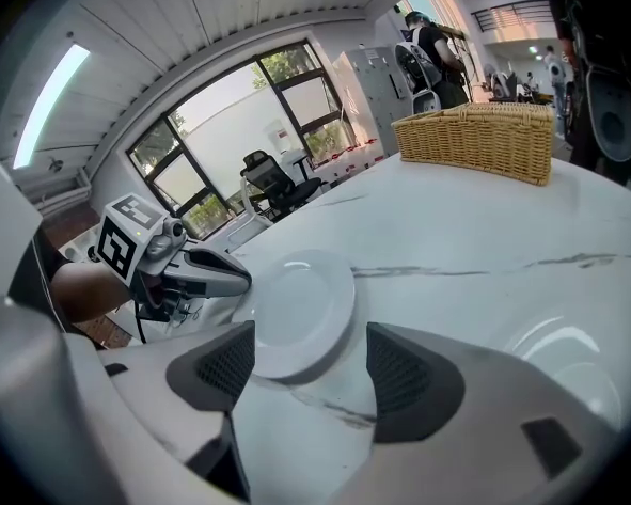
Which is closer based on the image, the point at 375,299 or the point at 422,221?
the point at 375,299

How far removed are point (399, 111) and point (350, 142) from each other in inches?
40.10

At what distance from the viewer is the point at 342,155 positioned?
2.408m

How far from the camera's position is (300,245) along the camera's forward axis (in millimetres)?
264

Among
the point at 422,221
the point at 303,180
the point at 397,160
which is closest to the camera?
the point at 422,221

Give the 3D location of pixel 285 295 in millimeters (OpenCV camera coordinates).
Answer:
(-36, 52, 189)

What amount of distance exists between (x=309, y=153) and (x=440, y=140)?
2.762 m

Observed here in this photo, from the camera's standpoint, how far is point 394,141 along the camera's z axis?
2129 mm

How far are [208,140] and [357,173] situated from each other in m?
2.494

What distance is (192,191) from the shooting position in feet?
7.308

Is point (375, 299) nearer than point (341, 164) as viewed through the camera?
Yes

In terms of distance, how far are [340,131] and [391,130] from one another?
0.915 m

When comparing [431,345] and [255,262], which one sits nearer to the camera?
[431,345]

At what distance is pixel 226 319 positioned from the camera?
0.680ft

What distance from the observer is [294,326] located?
0.152m

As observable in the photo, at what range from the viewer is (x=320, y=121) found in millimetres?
2292

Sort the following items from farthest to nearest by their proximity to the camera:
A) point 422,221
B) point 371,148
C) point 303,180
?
point 371,148, point 303,180, point 422,221

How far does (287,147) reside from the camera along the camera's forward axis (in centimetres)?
197.7

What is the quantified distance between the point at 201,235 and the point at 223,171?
1.267m

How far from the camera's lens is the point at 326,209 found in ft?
1.046

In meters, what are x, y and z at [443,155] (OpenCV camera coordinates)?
(0.244, -0.180, 0.228)

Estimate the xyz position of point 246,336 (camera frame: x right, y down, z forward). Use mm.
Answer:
(-37, 46, 78)

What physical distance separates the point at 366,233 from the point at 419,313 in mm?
124
